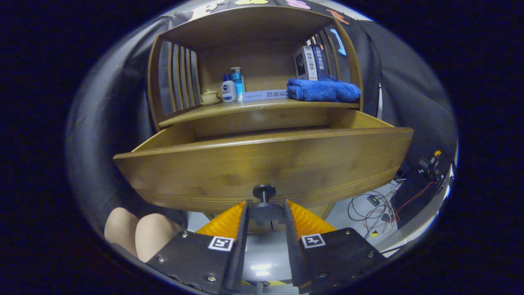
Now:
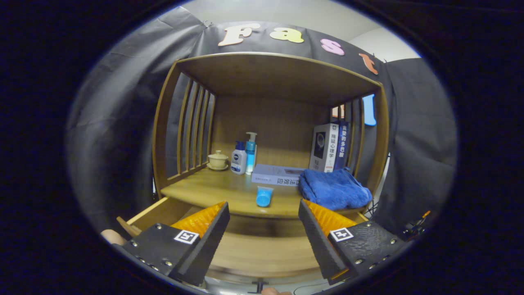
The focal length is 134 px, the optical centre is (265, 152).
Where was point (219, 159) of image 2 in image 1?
[210, 93]
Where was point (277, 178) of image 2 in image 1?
[266, 92]
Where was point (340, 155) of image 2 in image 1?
[321, 67]
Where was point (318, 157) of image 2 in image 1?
[302, 74]
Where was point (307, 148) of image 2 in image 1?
[292, 72]
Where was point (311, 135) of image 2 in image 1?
[292, 62]
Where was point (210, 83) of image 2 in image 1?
[188, 42]
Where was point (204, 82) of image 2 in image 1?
[183, 42]
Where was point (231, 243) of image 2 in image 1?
hidden
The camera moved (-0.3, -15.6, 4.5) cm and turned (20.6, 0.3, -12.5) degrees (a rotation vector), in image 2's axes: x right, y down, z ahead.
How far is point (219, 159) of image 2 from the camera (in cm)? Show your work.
Match in image 1: (210, 93)
Lens distortion: too large to triangulate
Depth by eye ~ 48.1 cm
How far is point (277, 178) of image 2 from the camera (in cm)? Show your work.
Match in image 1: (266, 92)
Lens distortion: too large to triangulate
Depth by eye ~ 42.3 cm
